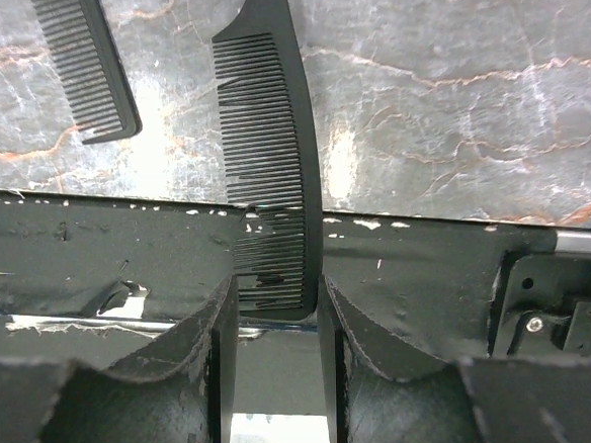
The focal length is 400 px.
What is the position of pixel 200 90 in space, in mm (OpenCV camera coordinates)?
(-44, -60, 182)

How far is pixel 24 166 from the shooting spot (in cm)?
18.5

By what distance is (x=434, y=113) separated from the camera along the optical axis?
0.190 meters

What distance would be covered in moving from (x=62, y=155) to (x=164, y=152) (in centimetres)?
4.9

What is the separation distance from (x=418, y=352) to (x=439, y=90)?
5.73 inches

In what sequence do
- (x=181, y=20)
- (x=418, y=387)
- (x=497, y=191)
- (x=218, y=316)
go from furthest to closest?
1. (x=497, y=191)
2. (x=181, y=20)
3. (x=218, y=316)
4. (x=418, y=387)

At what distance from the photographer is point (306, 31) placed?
180 mm

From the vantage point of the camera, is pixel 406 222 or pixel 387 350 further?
pixel 406 222

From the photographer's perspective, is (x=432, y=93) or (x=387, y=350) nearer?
(x=387, y=350)

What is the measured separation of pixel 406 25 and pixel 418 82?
0.025m

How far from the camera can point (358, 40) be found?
181 millimetres

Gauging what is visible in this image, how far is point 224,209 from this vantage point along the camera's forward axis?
0.195 meters

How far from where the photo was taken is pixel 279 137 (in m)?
0.171

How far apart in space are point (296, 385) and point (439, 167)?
0.451 ft

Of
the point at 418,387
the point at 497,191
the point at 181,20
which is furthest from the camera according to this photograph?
the point at 497,191

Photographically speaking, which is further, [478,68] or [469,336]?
[469,336]

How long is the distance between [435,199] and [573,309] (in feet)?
0.286

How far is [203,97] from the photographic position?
18.3 cm

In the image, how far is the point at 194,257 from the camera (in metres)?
0.198

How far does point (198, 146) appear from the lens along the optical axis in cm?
18.8

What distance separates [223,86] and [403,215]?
107mm

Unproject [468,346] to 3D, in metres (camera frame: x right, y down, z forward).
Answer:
(0.093, 0.068, 0.214)

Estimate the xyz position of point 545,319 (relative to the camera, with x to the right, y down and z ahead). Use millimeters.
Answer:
(125, 49, 198)
